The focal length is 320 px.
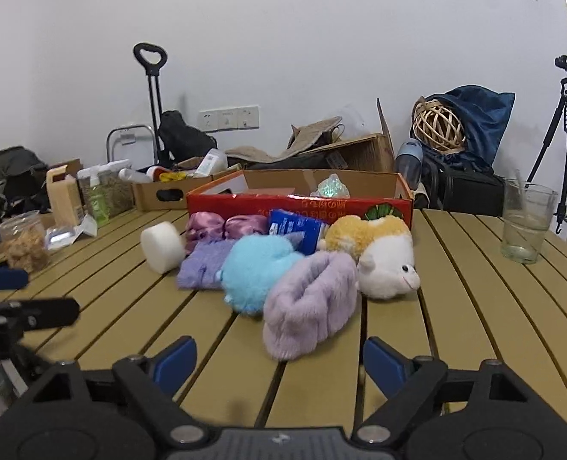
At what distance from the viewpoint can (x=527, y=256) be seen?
0.345m

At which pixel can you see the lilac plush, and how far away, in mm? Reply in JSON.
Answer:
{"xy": [309, 299], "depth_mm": 220}

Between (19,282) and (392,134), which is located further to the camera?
(392,134)

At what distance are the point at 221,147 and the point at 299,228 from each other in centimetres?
97.0

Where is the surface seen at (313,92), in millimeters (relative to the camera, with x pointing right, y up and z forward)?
(112, 516, 1109)

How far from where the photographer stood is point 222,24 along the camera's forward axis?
107.6 cm

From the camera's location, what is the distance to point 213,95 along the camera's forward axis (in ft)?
3.898

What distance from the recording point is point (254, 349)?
0.239 metres

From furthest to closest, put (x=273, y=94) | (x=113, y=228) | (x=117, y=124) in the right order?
(x=117, y=124) > (x=273, y=94) > (x=113, y=228)

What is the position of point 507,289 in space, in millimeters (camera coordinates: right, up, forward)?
(257, -60, 294)

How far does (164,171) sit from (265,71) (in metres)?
0.640

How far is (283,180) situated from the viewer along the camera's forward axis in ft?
2.134

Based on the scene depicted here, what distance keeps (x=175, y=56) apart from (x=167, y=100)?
0.201 m

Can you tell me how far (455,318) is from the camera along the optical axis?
0.841ft

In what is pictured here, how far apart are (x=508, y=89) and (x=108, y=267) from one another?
137.0cm

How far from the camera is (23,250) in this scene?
0.385 m

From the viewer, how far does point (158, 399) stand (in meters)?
0.065

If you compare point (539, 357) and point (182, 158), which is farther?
point (182, 158)
